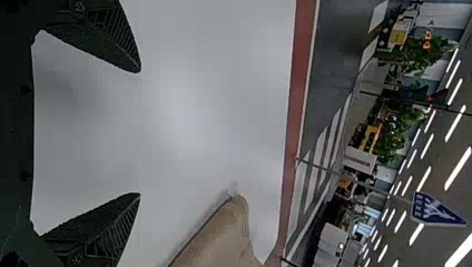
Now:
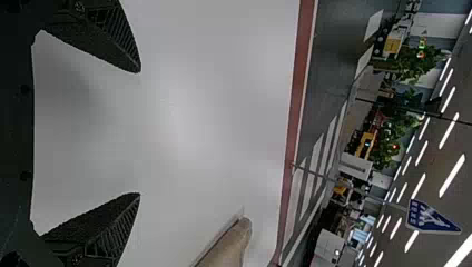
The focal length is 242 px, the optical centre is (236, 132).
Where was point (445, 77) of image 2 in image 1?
[452, 68]
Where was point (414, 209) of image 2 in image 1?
[419, 202]
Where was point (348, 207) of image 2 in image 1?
[353, 201]
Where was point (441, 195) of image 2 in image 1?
[446, 188]
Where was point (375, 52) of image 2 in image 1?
[380, 44]
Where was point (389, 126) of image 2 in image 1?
[394, 119]
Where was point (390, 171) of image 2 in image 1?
[395, 165]
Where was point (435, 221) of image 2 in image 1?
[440, 214]
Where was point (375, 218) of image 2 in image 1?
[380, 212]
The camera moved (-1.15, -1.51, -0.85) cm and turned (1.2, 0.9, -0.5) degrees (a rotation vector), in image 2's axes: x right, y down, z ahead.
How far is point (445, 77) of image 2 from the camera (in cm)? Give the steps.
Match in image 1: (452, 68)
Lens distortion: small
Corrected for the turn = (452, 68) rotated by (-1.2, -0.9, 0.5) degrees = (445, 76)
Parallax in y = 76 - 77 = -1 px, too small to triangulate
Estimated depth ~ 792.9 cm
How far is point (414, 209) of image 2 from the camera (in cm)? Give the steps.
Match in image 1: (419, 202)
Lens distortion: small
Corrected for the turn = (419, 202) rotated by (-1.2, -0.9, 0.5) degrees = (414, 208)
Parallax in y = 208 - 209 = -1 px, too small to triangulate
Estimated depth ~ 275.5 cm
